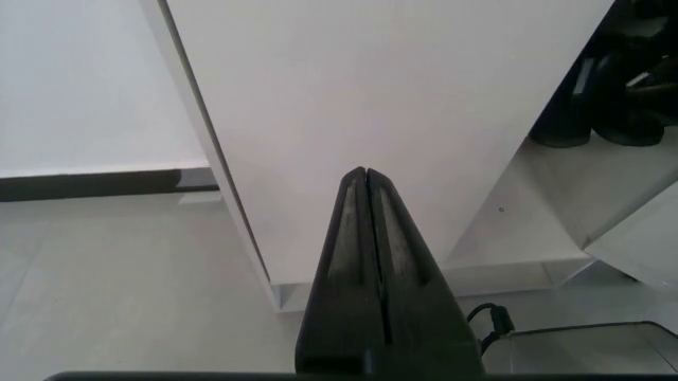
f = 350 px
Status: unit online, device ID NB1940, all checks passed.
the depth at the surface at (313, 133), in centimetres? about 24.3 cm
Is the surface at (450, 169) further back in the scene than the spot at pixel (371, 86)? yep
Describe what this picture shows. A black gripper points towards a white panel standing above a pale grey floor, with dark objects on a white shelf at the upper right and a black cable near the bottom.
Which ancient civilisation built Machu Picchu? The Inca
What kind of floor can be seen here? A smooth, pale grey floor
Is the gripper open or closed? The gripper is closed, with its two dark fingers pressed together.
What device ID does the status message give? The device ID is NB1940.
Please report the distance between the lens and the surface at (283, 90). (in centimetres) about 21.3 cm
